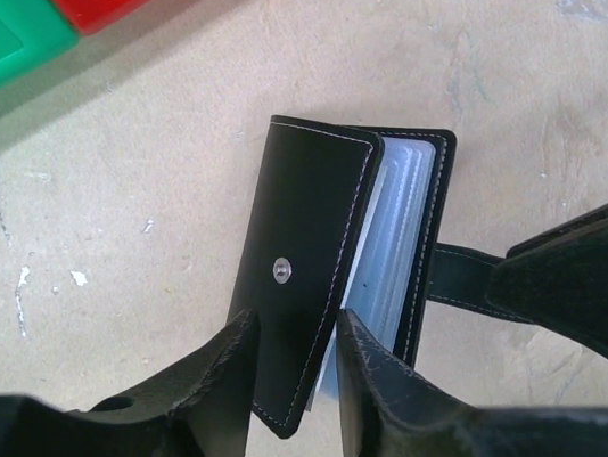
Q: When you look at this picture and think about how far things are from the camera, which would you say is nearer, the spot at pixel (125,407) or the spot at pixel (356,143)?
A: the spot at pixel (125,407)
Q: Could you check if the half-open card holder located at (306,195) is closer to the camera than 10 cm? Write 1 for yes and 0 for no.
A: 0
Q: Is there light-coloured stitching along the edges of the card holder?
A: Yes, there is
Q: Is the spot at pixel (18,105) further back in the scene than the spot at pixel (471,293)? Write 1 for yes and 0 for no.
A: 1
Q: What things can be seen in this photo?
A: A black card holder, black gripper parts, and partly visible green and red objects on a pale surface
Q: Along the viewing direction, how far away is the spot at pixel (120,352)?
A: 19.9 cm
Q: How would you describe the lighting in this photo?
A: The scene is evenly and brightly lit, with only soft shadows.
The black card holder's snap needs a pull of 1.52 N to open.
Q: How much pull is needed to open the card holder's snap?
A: 1.52 N
